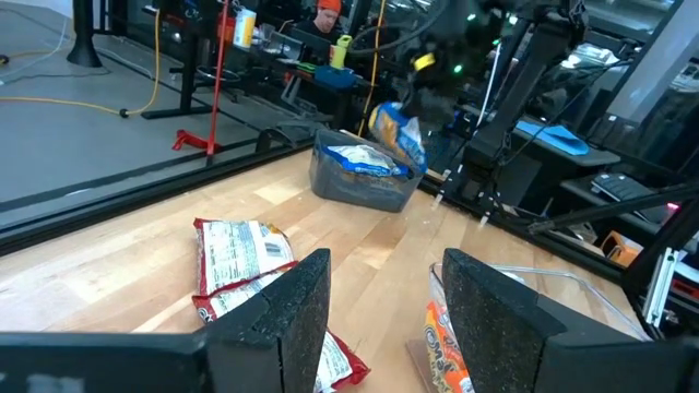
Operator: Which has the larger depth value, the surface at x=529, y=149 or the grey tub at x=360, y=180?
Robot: surface at x=529, y=149
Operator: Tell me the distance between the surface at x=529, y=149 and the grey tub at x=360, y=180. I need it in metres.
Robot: 0.783
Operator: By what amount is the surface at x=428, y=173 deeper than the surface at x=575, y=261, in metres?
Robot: 0.164
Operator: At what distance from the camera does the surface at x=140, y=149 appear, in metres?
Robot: 2.130
